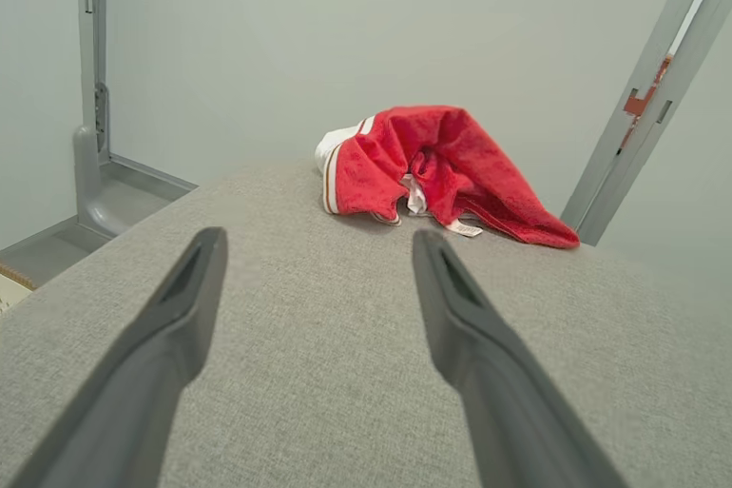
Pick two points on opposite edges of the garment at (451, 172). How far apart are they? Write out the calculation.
True size ≈ 10.9 cm
Edge pixels: (442, 226), (462, 108)
Size in the image = √((462 − 442)² + (226 − 108)²) = 120 px
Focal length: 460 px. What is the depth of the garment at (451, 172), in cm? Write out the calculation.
Depth = focal length × true size ÷ size in the image = 460 × 10.9 ÷ 120 = 41.8 cm
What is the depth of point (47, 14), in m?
0.651
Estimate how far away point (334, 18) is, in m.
0.794
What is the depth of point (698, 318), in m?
0.385
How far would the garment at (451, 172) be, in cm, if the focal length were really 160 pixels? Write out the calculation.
Depth = focal length × true size ÷ size in the image = 160 × 10.9 ÷ 120 = 14.5 cm
